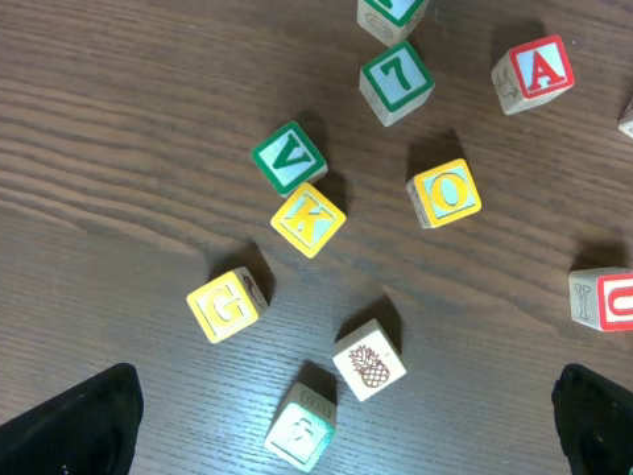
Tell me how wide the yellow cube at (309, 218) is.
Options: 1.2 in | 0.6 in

1.2 in

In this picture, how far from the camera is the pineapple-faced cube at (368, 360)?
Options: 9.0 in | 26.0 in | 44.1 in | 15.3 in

9.0 in

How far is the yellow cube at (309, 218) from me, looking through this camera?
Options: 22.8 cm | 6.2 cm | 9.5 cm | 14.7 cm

22.8 cm

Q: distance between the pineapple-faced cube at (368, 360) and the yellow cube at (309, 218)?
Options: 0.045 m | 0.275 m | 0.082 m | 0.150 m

0.082 m

